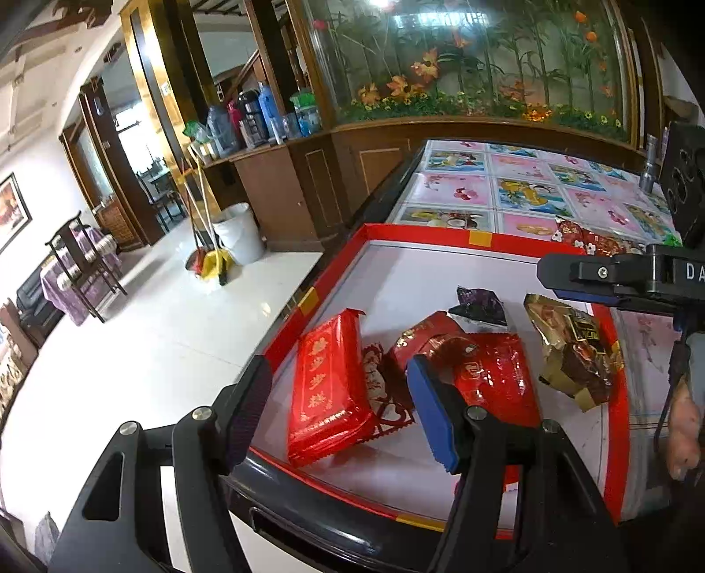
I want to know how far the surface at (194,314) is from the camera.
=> It's about 160.0cm away.
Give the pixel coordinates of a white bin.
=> (240,229)
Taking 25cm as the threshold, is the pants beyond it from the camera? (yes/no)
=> I can't spot any pants.
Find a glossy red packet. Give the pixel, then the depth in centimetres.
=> (494,370), 14.4cm
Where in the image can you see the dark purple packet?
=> (480,304)
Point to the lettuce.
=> I don't see any lettuce in this image.
